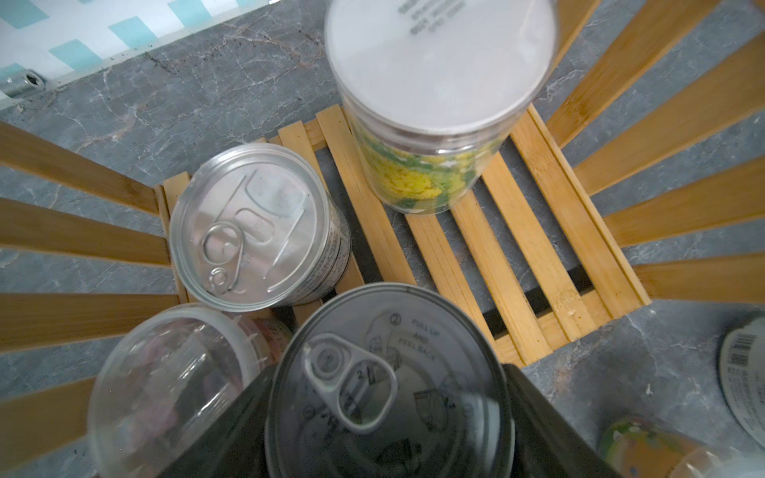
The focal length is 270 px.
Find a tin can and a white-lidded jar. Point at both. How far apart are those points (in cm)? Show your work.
Tin can: at (259, 226), depth: about 12.7 cm
White-lidded jar: at (442, 67), depth: about 9.4 cm
Difference in the image plane: about 9.5 cm
Depth difference = 12.7 - 9.4 = 3.3 cm
Straight-line distance = sqrt(difference in the image plane^2 + depth difference^2) = sqrt(9.5^2 + 3.3^2) = 10.1 cm
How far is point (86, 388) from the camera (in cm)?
11.4
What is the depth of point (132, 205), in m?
0.17
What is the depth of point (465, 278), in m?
0.19
